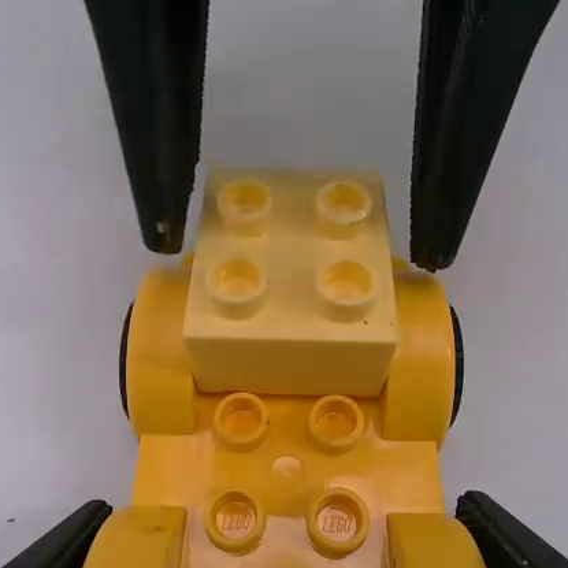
Find the depth of the orange chassis at 288,470. I need it in inches. Say it as you would aloud.
four inches
